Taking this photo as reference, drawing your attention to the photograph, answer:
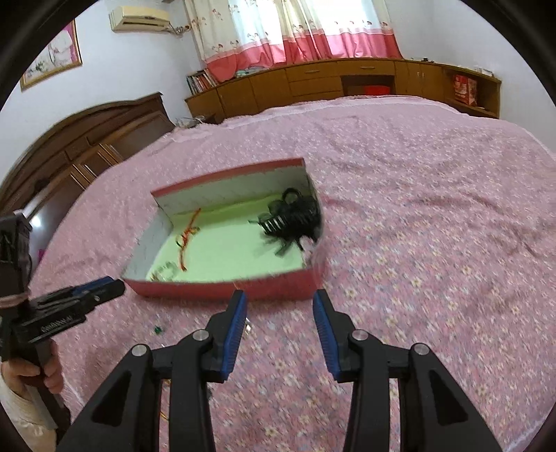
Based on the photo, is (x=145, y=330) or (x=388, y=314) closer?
(x=388, y=314)

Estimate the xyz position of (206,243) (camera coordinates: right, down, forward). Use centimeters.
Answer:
(-11.4, 0.5, 32.5)

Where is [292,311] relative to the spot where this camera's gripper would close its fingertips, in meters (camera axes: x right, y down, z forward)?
(0.013, 0.037, 0.086)

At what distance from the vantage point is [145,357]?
60mm

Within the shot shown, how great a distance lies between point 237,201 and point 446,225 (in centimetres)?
31.5

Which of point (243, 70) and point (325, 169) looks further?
point (243, 70)

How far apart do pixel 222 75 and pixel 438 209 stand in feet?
8.253

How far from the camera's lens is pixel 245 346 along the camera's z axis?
0.199 meters

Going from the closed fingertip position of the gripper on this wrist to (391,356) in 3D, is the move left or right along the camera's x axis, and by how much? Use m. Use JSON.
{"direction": "right", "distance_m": 0.043}

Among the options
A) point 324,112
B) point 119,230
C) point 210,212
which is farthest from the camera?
point 324,112

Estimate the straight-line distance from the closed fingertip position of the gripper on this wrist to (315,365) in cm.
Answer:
9.1

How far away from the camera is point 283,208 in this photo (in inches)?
10.98

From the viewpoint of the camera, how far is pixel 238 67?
1.733 metres

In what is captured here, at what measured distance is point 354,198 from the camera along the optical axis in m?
0.299

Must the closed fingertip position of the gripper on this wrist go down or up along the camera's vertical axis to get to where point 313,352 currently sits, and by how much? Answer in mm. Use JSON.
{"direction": "down", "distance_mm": 67}

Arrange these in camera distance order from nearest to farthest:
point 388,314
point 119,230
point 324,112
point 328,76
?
1. point 388,314
2. point 119,230
3. point 324,112
4. point 328,76

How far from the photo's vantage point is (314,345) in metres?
0.182

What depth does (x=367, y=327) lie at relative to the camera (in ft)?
0.572

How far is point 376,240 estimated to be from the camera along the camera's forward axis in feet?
0.770

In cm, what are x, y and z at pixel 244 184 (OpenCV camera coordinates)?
(-5.3, -8.6, 31.5)

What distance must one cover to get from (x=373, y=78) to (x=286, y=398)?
7.688ft

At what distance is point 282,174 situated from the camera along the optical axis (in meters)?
0.293

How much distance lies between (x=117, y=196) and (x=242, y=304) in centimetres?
77.2

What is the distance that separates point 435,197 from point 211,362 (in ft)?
1.115

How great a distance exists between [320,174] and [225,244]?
205 mm

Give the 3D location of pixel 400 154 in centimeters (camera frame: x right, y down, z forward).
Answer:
(23.0, -16.4, 33.6)

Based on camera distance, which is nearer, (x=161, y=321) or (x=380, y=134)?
(x=161, y=321)
